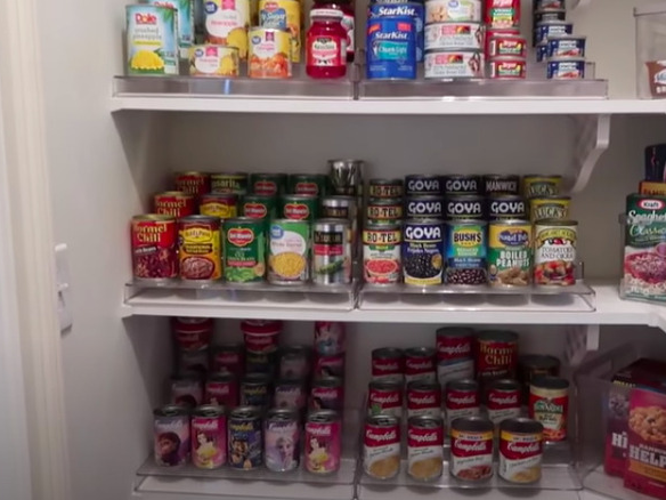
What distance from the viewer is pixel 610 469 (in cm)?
150

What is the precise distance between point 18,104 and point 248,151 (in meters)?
0.70

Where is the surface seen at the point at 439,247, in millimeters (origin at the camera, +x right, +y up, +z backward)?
(197, 5, -1386)

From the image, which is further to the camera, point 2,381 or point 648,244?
point 648,244

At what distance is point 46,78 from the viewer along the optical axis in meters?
1.15

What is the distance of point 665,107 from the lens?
1.31 metres

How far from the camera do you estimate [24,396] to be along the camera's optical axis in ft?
3.63

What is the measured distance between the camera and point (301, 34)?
1504 millimetres

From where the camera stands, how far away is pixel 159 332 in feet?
5.53

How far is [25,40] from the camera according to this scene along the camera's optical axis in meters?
1.07

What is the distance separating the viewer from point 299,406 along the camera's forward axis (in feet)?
5.22

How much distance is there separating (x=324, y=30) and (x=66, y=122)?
47cm

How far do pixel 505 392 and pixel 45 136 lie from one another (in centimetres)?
98

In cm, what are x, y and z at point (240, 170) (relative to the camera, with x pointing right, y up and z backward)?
(-21, 18, -174)

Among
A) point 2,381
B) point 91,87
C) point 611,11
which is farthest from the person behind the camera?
point 611,11

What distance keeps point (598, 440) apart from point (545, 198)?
0.60 metres

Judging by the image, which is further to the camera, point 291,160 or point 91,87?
point 291,160

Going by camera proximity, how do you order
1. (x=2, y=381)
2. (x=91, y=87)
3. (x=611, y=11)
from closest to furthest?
1. (x=2, y=381)
2. (x=91, y=87)
3. (x=611, y=11)

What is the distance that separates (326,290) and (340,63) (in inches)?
16.4

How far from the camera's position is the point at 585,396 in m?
1.66

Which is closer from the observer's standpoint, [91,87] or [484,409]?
[91,87]

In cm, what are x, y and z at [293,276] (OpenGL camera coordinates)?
(-7, -5, -142)

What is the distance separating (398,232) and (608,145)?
48 centimetres
